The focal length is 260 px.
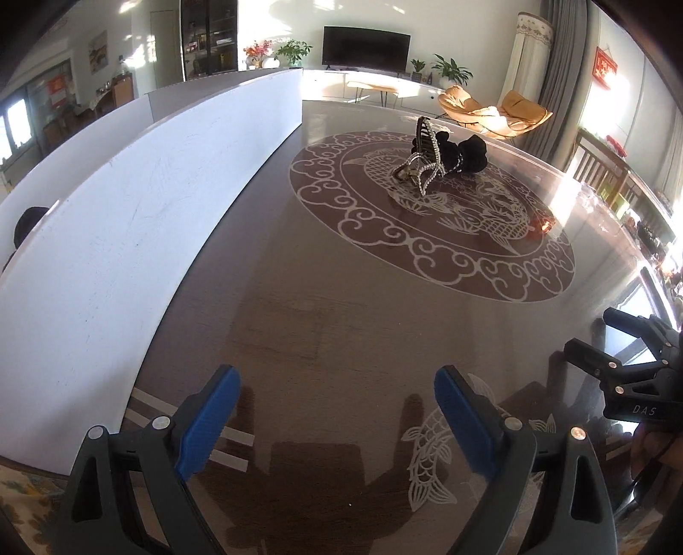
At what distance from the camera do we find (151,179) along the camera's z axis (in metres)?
0.104

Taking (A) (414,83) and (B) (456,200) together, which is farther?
(A) (414,83)

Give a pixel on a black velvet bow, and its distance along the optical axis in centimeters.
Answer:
(462, 154), 26.0 centimeters

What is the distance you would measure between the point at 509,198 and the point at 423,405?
0.297 metres

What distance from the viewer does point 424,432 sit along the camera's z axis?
0.114m

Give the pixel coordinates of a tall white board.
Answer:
[141,205]

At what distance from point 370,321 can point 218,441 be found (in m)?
0.106

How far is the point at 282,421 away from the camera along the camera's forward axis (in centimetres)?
11.5

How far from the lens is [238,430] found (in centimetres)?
10.9

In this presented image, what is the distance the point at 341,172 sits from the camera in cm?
25.5

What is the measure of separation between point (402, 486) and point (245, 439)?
0.256 ft

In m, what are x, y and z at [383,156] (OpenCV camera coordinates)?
(0.062, -0.174, 0.291)

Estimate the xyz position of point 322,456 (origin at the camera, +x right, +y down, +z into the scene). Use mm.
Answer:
(-5, 74, 106)

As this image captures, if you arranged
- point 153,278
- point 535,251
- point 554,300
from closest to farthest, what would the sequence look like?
point 153,278
point 554,300
point 535,251

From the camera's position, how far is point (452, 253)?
19.2 centimetres

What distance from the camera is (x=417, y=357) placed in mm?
139

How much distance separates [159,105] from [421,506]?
2.048 ft

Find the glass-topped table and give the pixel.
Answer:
(324,325)

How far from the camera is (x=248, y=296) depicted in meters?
0.156

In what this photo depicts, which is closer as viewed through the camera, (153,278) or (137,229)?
(137,229)
